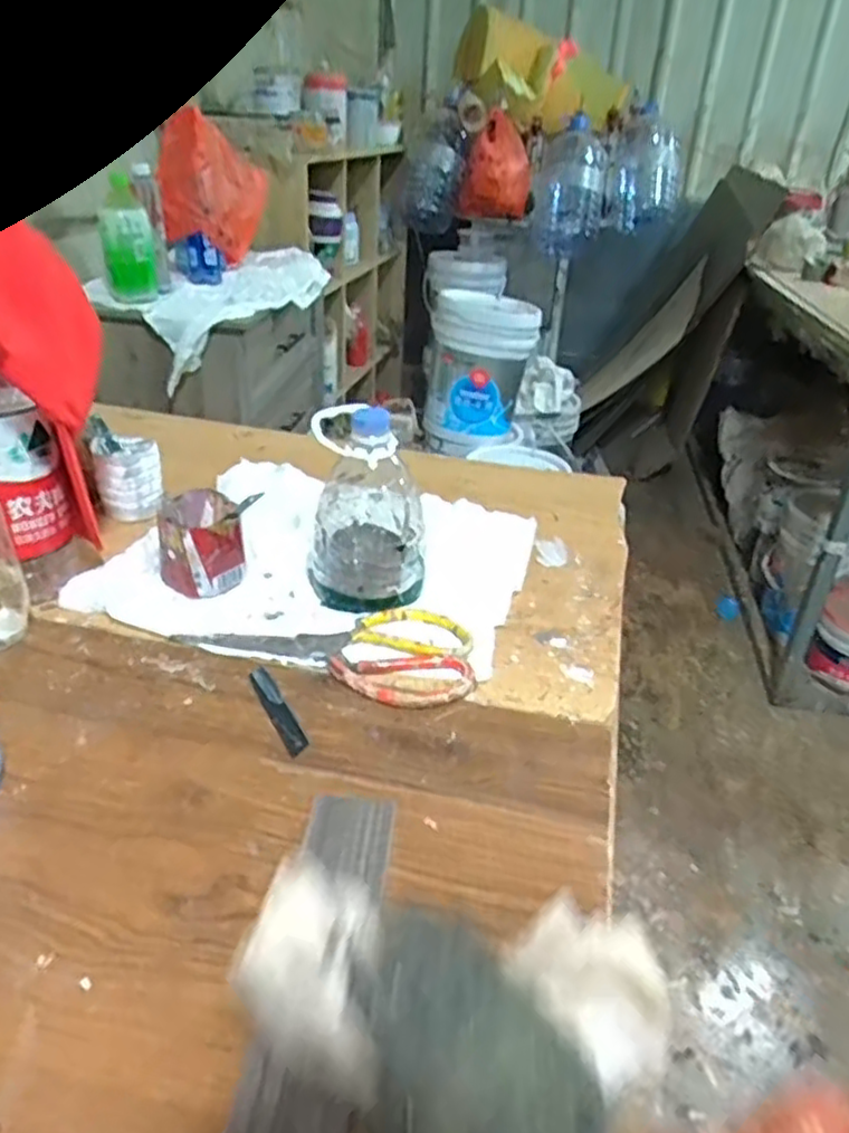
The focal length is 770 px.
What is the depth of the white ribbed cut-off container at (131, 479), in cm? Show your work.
Opposite edges: (126, 436), (127, 523)
True span ~ 9.0 cm
Span in pixels = sqrt((127 - 126)**2 + (523 - 436)**2) = 87 px
Depth = focal length * true span / span in pixels = 770 * 9.0 / 87 = 79.7 cm
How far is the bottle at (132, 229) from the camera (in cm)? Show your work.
Opposite edges: (115, 170), (138, 304)
True span ~ 25.6 cm
Span in pixels = sqrt((138 - 115)**2 + (304 - 170)**2) = 136 px
Depth = focal length * true span / span in pixels = 770 * 25.6 / 136 = 144.9 cm
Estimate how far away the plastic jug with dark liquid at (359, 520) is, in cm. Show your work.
Opposite edges: (364, 403), (363, 612)
True span ~ 17.8 cm
Span in pixels = sqrt((364 - 363)**2 + (612 - 403)**2) = 209 px
Depth = focal length * true span / span in pixels = 770 * 17.8 / 209 = 65.6 cm
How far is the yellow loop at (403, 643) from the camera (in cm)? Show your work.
Opposite edges: (356, 621), (472, 642)
True span ~ 9.9 cm
Span in pixels = sqrt((472 - 356)**2 + (642 - 621)**2) = 118 px
Depth = focal length * true span / span in pixels = 770 * 9.9 / 118 = 64.6 cm
